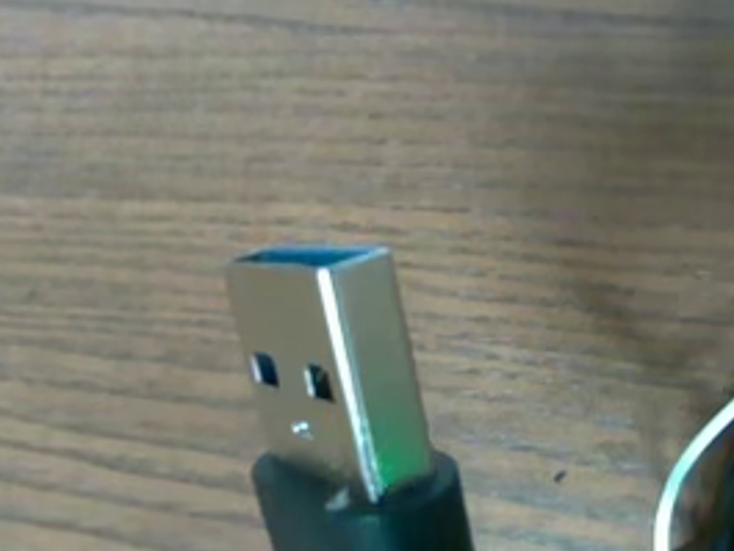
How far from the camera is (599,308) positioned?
8.99 inches

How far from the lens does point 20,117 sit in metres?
0.288

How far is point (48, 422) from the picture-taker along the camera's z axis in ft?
0.869

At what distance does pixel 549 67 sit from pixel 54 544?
191 millimetres

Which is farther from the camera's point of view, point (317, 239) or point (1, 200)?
point (1, 200)

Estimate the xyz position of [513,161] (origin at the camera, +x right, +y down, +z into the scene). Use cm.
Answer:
(4.0, -3.0, 24.3)

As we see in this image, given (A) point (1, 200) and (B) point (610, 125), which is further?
(A) point (1, 200)

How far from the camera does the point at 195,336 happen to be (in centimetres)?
25.8

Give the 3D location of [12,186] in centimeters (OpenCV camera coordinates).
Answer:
(-10.4, -2.6, 28.4)

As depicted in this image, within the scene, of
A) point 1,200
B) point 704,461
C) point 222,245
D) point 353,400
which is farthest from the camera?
point 1,200

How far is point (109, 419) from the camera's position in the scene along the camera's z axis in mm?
260

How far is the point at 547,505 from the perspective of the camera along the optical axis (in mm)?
222

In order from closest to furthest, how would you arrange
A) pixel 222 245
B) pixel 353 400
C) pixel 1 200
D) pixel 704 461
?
1. pixel 353 400
2. pixel 704 461
3. pixel 222 245
4. pixel 1 200

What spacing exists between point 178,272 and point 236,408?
43 millimetres

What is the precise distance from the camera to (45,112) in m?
0.286

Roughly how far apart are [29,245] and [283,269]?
0.227m

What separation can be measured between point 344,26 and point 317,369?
208 mm

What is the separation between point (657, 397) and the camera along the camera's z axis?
8.65 inches

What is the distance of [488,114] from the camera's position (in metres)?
0.247

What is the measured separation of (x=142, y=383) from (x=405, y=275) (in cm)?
8.1

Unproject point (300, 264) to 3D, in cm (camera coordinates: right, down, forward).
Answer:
(-0.5, -0.1, 7.1)

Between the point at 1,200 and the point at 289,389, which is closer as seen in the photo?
the point at 289,389

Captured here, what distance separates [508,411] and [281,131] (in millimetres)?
102
